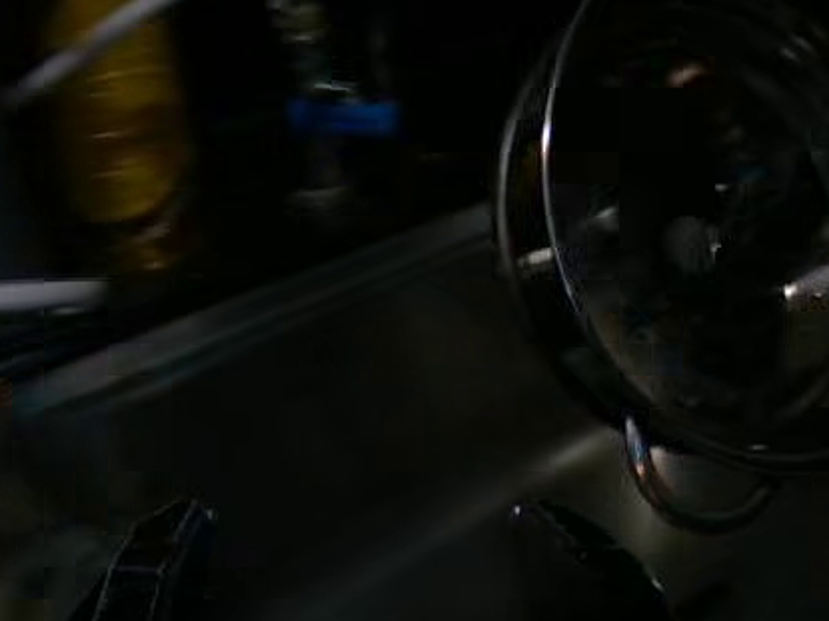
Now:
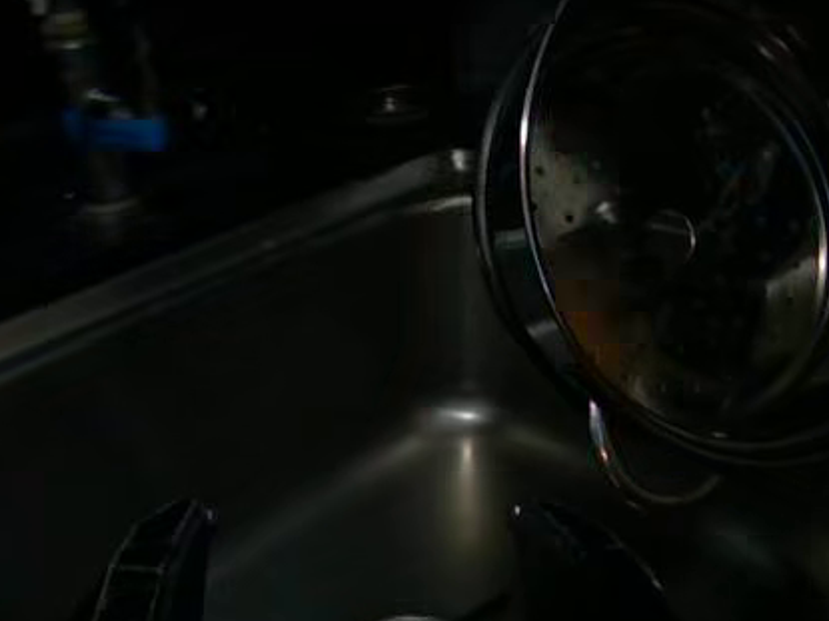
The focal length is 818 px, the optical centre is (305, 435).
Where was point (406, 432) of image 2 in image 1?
[583, 418]
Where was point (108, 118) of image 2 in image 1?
[339, 105]
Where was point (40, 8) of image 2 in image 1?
[277, 3]
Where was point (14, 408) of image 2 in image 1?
[256, 378]
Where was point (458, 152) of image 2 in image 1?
hidden
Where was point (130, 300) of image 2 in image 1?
[354, 278]
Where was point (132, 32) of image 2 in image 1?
[372, 22]
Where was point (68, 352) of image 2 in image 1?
[304, 326]
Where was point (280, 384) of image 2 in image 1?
[478, 365]
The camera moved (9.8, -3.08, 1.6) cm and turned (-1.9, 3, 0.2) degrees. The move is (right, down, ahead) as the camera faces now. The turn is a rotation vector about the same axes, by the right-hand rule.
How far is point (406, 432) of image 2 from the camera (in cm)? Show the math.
Same point in image 1: (583, 418)
Lens distortion: small
With the camera's turn undone = (583, 418) rotated by (1.9, -3, -0.2) degrees = (536, 390)
Disparity in x = 536 - 406 = 130 px
Pixels from centre = 536 - 305 = 231 px
Depth = (focal length * move right - pixels from centre * move ahead) / disparity = (818 * 9.8 - 231 * 1.6) / 130 = (8016.4 - 369.6) / 130 = 7646.8 / 130 = 58.8 cm
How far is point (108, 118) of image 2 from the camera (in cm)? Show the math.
Same point in image 1: (339, 105)
Lens distortion: small
With the camera's turn undone = (339, 105) rotated by (1.9, -3, -0.2) degrees = (295, 73)
Disparity in x = 295 - 108 = 187 px
Pixels from centre = 295 - 305 = -10 px
Depth = (focal length * move right - pixels from centre * move ahead) / disparity = (818 * 9.8 - (-10) * 1.6) / 187 = (8016.4 - (-16)) / 187 = 8032.4 / 187 = 43.0 cm
